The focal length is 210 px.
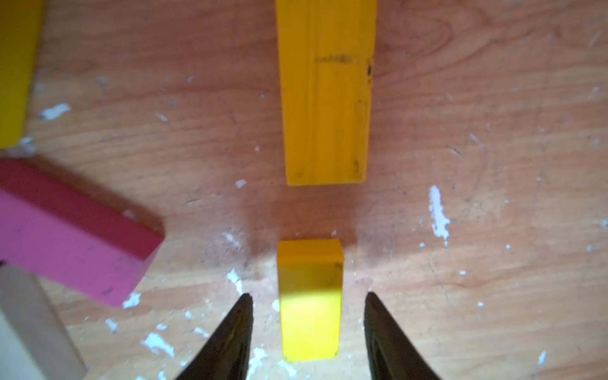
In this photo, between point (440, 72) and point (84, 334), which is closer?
point (440, 72)

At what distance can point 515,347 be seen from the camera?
0.14m

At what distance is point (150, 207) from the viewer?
0.09 meters

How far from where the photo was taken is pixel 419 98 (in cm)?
8.3

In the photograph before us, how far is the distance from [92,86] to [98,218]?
0.04 metres

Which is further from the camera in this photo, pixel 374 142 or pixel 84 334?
pixel 84 334

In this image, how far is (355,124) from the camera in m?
0.07

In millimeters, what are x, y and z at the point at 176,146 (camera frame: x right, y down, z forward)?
(-51, -14, 82)

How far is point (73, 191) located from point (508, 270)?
0.21 meters

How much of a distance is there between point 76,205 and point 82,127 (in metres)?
0.03

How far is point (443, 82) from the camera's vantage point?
8.2cm

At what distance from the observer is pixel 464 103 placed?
3.33 inches

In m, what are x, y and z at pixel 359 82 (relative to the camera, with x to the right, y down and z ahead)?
(0.016, -0.030, 0.067)

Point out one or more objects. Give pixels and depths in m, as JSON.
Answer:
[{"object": "longer yellow block", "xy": [325, 92], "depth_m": 0.068}, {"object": "short yellow block", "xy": [309, 316], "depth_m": 0.094}, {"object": "magenta block", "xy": [72, 243], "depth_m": 0.077}]

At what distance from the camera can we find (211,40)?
0.07m

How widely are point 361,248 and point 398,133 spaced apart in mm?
53

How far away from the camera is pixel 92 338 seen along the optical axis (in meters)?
0.11

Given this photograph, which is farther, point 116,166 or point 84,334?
point 84,334
